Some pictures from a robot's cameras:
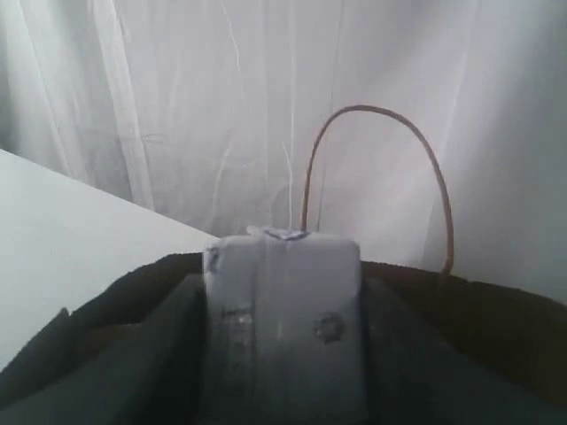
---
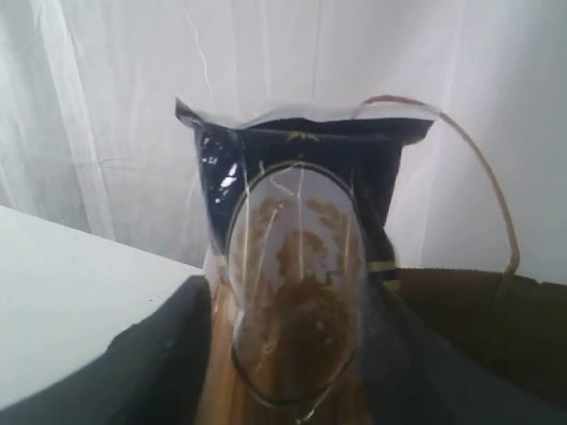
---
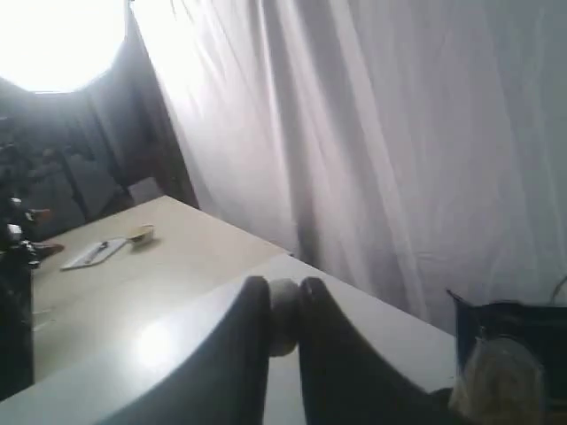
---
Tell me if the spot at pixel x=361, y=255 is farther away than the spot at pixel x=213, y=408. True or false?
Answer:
true
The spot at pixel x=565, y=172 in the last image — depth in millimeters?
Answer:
That's 585 millimeters.
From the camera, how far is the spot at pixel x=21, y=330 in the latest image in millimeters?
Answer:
The spot at pixel x=21, y=330 in the latest image sits about 1238 millimeters away.
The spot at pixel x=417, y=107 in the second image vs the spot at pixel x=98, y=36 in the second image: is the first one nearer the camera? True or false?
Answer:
true
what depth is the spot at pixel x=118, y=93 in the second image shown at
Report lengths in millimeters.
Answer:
Around 658 millimeters.
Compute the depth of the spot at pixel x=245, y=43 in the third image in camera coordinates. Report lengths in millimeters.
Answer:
Depth: 1225 millimeters.
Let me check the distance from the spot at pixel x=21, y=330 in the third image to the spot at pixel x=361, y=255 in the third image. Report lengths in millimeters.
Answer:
Close to 970 millimeters.
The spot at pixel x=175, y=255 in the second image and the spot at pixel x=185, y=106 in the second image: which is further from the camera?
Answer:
The spot at pixel x=175, y=255 in the second image is more distant.
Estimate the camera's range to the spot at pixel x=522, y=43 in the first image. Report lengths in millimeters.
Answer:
Its depth is about 424 millimeters.
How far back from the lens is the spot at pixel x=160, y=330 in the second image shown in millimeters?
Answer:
Estimated at 87 millimeters.
